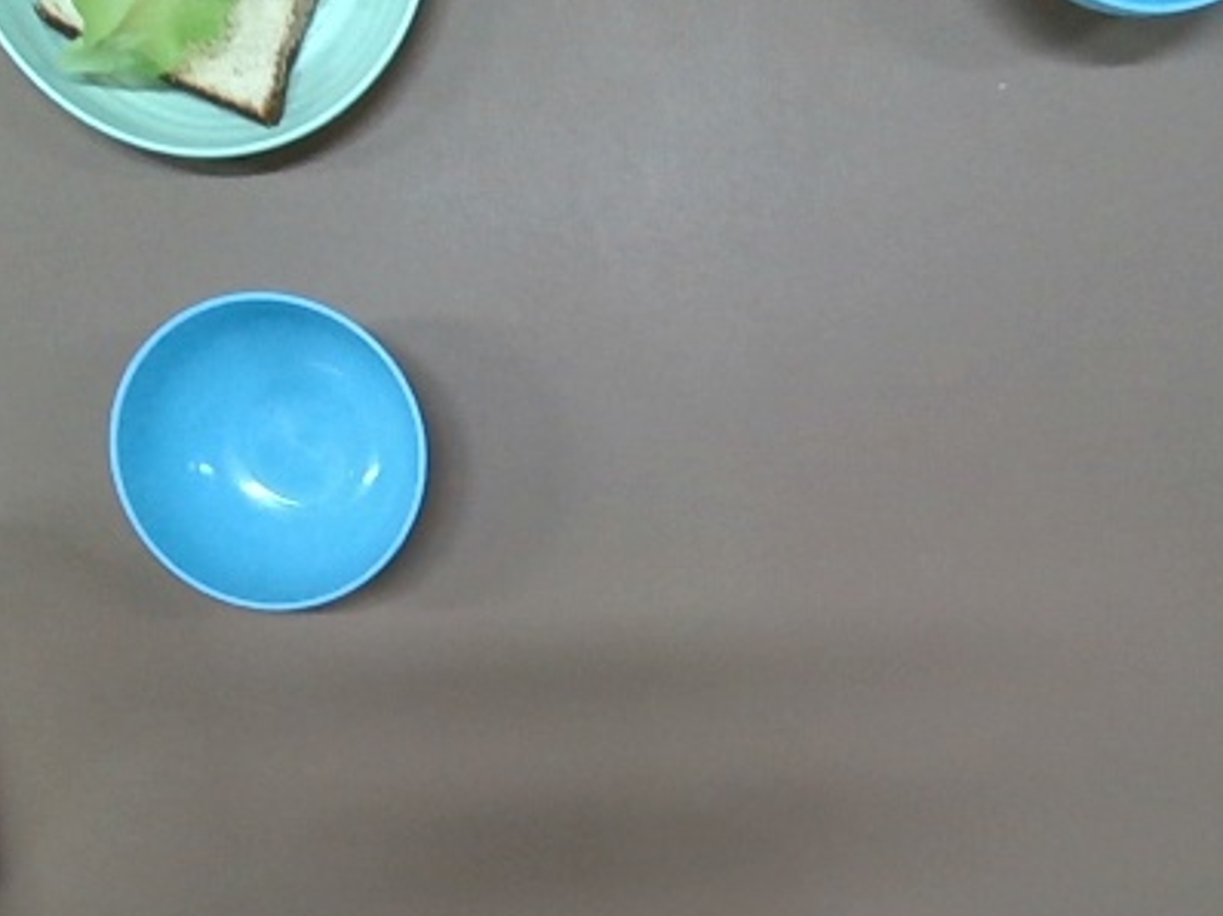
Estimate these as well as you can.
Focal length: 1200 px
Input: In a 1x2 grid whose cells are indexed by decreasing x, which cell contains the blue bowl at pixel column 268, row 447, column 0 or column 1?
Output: column 1
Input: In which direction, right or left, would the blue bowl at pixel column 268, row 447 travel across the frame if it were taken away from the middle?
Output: left
